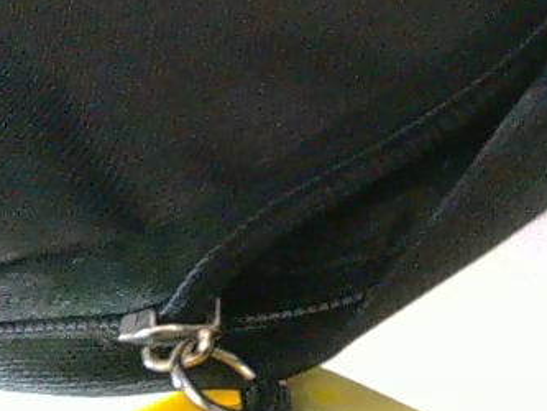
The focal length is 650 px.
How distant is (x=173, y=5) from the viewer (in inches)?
4.57

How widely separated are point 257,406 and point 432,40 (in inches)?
2.77

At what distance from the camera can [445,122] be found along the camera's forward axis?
100 mm

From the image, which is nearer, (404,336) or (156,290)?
(156,290)

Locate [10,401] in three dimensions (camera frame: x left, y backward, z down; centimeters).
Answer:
(8.8, -21.9, 6.6)

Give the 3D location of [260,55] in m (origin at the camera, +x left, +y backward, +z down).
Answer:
(0.002, -0.115, -0.027)

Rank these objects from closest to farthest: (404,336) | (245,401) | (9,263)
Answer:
(245,401) → (9,263) → (404,336)

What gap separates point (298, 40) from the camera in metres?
0.115

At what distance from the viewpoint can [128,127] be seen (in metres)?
0.111

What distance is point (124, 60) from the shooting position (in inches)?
4.50

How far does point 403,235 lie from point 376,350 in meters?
0.076

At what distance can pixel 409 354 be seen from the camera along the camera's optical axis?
0.166 m

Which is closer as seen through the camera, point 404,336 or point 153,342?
point 153,342

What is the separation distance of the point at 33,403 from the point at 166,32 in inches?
5.96

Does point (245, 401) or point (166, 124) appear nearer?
point (245, 401)

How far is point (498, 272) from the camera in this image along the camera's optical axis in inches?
6.00

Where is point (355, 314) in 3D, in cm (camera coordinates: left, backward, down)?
(-1.2, -9.3, 1.6)

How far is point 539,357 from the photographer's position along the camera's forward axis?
0.154 meters

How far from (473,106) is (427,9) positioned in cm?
2.4

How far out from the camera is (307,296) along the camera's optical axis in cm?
9.4

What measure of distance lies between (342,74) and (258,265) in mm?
39

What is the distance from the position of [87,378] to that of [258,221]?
0.119 feet

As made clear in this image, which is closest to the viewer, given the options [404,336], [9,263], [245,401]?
[245,401]
